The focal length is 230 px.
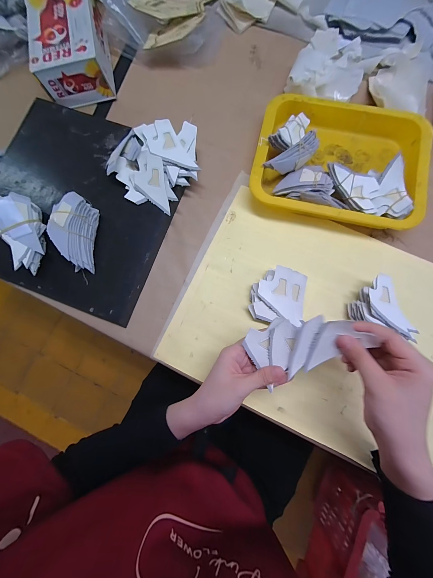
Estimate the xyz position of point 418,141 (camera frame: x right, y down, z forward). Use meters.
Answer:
(0.310, -0.225, 0.356)

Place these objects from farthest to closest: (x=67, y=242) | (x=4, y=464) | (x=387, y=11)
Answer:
1. (x=387, y=11)
2. (x=67, y=242)
3. (x=4, y=464)

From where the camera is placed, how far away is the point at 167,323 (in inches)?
13.97

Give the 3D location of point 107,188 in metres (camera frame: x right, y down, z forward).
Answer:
(-0.176, -0.161, 0.379)

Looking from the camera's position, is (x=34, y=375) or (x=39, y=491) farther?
(x=34, y=375)

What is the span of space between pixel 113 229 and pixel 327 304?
35.0 cm

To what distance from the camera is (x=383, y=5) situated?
1.367 ft

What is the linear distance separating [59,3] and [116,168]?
28.1 cm

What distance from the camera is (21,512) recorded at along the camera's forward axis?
0.690 ft

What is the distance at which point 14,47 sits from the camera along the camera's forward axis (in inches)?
16.58

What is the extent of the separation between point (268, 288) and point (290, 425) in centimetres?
19.4

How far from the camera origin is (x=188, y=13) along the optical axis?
0.423m

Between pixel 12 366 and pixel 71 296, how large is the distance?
99.0 cm

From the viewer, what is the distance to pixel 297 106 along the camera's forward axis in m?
0.381

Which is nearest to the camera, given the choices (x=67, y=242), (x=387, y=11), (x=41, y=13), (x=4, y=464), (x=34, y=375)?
(x=4, y=464)

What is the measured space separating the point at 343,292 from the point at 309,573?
0.727 m

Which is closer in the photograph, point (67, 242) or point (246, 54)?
point (67, 242)

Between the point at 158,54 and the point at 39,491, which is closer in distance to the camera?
the point at 39,491

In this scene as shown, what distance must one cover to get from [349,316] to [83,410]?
1135 millimetres

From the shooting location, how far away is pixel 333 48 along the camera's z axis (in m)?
0.427

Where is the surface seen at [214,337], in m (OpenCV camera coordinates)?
(-0.002, 0.075, 0.350)

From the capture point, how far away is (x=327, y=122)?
0.390 meters

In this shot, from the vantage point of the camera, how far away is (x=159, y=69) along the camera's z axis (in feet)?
1.423
